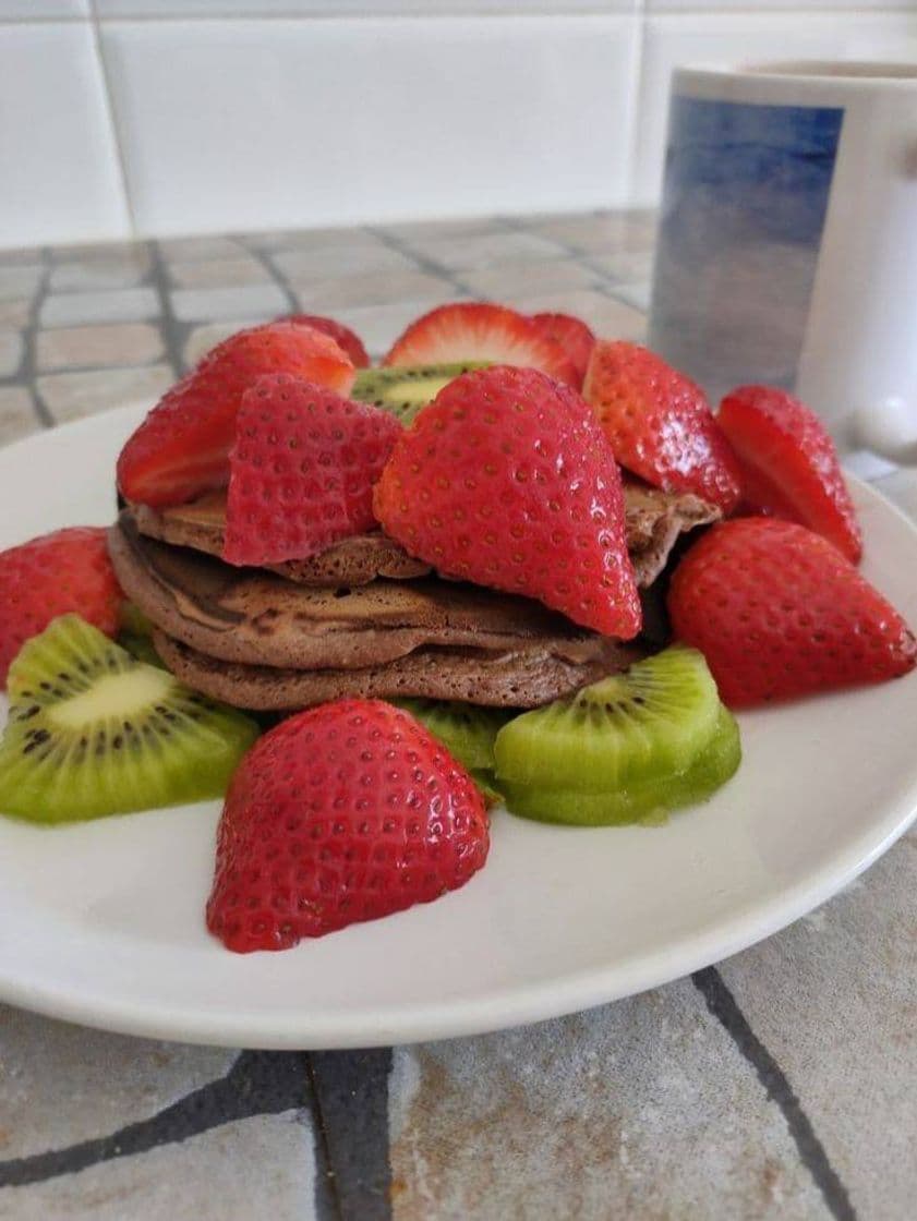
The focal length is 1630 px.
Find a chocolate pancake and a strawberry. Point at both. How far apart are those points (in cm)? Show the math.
Chocolate pancake: at (397, 566), depth ≈ 25.8 cm
Strawberry: at (340, 826), depth ≈ 22.5 cm
Offset in the image plane ≈ 3.8 cm
Depth offset = 25.8 - 22.5 = 3.3 cm
Total distance = sqrt(offset in the image plane^2 + depth offset^2) = sqrt(3.8^2 + 3.3^2) = 5.0 cm
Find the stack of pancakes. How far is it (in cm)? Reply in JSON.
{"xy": [363, 616], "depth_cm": 25.6}
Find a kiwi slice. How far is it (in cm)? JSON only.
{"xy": [640, 793], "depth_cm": 24.1}
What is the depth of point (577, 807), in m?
0.24
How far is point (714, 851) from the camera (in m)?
0.23
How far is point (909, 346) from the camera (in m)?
0.34
